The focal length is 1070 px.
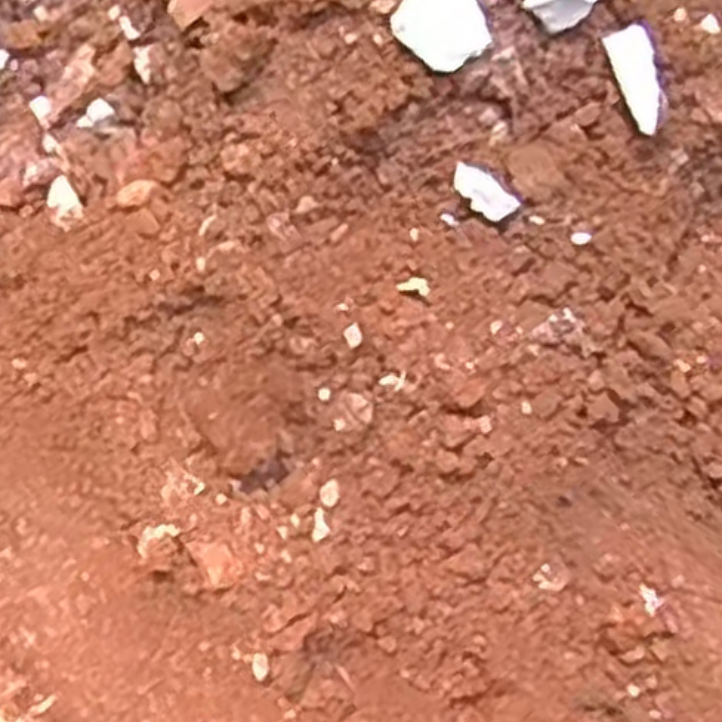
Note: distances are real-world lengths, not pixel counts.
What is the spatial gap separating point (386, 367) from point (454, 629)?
25.5cm

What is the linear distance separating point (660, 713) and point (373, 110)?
666 mm

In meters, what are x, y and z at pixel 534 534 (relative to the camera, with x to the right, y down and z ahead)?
(0.167, 0.167, 1.037)

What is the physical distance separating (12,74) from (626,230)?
66.8cm

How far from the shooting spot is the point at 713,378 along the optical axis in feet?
3.616

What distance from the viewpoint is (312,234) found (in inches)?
42.14

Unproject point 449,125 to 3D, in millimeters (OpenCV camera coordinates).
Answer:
(86, -231, 1043)

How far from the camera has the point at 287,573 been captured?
102.6 centimetres

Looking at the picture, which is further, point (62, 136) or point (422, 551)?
point (62, 136)

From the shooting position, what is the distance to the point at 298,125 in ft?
3.482

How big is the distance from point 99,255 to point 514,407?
1.420 ft

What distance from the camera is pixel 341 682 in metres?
1.021

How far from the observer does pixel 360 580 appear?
3.365ft

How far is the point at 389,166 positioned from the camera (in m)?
1.060

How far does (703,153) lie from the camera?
1.119 m

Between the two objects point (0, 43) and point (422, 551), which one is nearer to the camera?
point (422, 551)

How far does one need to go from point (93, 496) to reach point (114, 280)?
0.714 feet

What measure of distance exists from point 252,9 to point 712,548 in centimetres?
72.5

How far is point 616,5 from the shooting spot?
3.483ft

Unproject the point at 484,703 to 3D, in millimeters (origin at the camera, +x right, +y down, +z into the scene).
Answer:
(116, 324, 1026)
